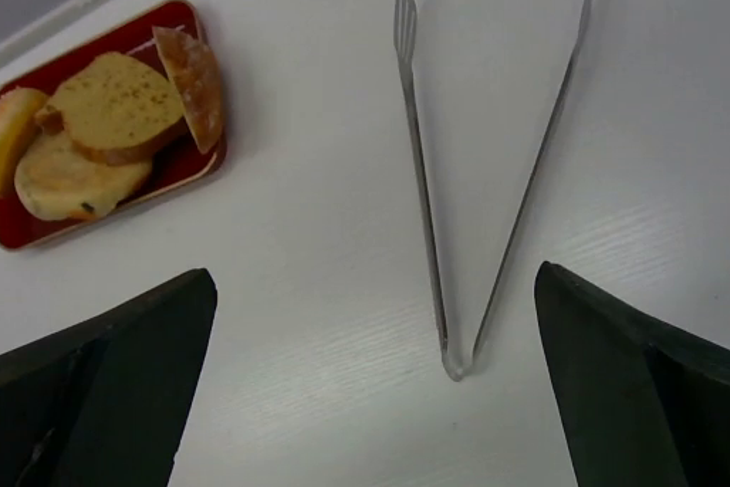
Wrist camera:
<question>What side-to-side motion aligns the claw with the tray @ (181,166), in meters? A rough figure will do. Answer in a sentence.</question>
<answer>The left/right gap between the gripper fingers and the tray @ (181,166) measures 0.16 meters to the left.</answer>
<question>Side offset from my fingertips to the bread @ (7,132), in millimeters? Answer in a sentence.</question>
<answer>Measured sideways from the fingers, the position of the bread @ (7,132) is 289 millimeters to the left.</answer>
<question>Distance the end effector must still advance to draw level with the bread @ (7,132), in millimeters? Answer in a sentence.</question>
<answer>Along the tool axis, the bread @ (7,132) sits beyond the tool tip by 237 millimeters.</answer>
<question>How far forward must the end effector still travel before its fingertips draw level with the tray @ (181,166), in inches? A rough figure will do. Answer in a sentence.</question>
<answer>In the pointing direction, the distance still to close between the jaws and the tray @ (181,166) is 9 inches.</answer>
